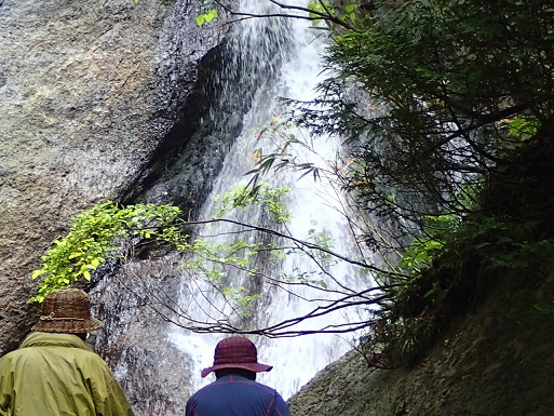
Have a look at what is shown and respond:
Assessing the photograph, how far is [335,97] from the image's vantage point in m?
7.44

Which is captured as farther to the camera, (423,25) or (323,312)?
(323,312)

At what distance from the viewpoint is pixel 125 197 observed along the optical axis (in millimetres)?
13184

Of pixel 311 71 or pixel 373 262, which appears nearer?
pixel 373 262

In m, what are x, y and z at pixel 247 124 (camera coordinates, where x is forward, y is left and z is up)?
(14.60, 0.49, 1.36)

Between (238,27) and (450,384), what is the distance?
9244 millimetres

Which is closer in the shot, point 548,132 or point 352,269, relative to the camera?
point 548,132

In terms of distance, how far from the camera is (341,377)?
31.1 ft

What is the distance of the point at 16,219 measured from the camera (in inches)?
476

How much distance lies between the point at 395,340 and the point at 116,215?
11.9ft

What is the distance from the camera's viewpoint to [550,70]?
19.2 ft

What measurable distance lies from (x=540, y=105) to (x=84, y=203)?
7.92 meters

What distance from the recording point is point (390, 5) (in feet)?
21.4

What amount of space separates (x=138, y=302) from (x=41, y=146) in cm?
269

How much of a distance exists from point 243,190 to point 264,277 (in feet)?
10.5

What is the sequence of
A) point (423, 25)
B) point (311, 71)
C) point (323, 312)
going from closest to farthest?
point (423, 25)
point (323, 312)
point (311, 71)

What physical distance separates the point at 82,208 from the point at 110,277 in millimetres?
1206

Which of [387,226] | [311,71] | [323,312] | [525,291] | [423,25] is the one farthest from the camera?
[311,71]

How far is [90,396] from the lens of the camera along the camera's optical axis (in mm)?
4372

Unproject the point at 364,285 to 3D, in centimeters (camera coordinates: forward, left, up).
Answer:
(1183, -108, -98)

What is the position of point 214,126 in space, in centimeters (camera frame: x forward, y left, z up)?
(1453, 103, 132)

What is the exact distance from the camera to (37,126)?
12.9m

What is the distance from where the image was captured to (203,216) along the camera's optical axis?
45.7ft
